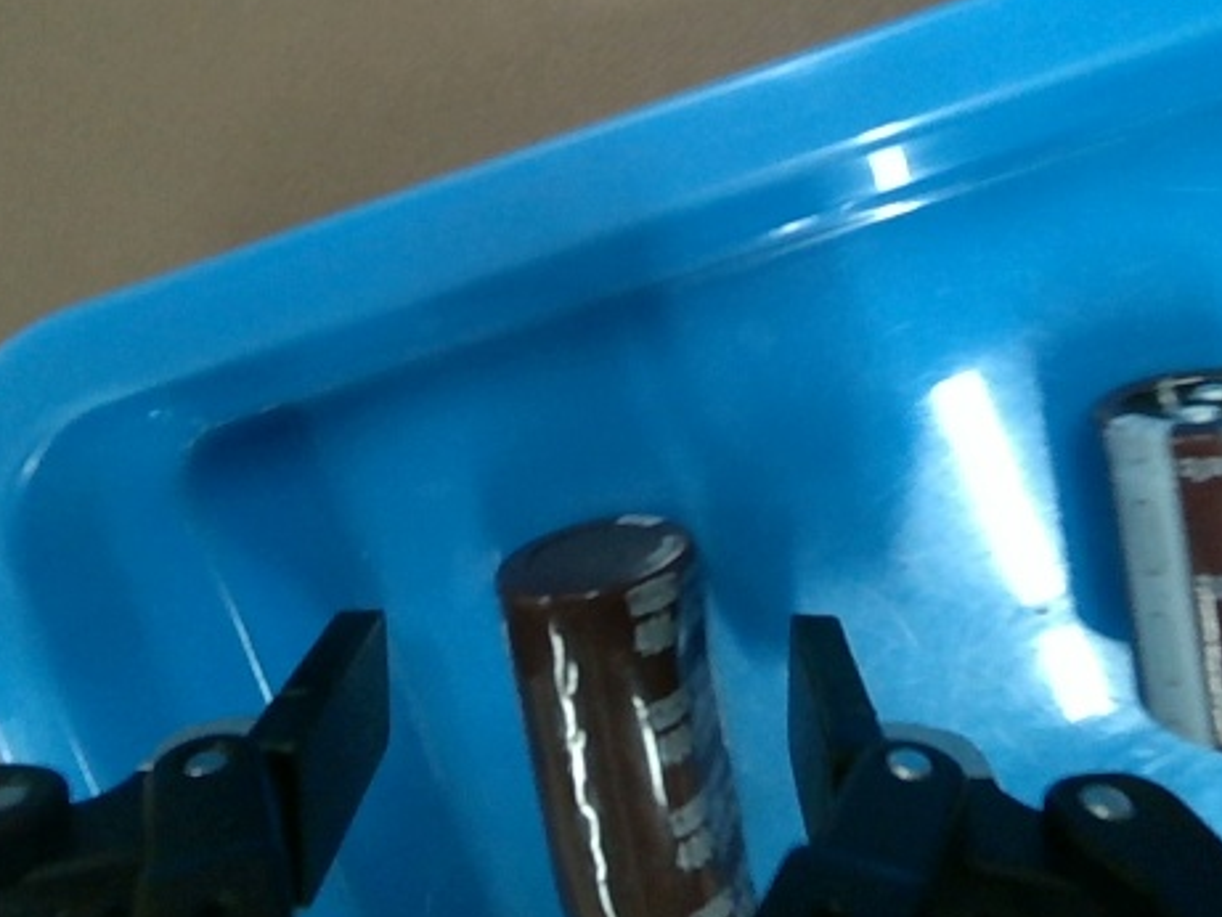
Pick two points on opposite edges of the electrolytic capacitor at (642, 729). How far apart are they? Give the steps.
Actual size ≈ 2.8 cm
Edges: (529, 748), (720, 717)
Size in pixels = √((720 - 529)² + (748 - 717)²) = 193 px
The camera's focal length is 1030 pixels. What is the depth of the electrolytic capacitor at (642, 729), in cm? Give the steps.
Distance from the camera = focal length × actual size / size in pixels = 1030 × 2.8 / 193 = 14.9 cm
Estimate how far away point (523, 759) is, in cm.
17.0
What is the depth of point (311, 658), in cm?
14.0
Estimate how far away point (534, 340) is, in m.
0.159
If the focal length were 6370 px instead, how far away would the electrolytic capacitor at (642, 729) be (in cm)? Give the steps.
Distance from the camera = focal length × actual size / size in pixels = 6370 × 2.8 / 193 = 92.4 cm
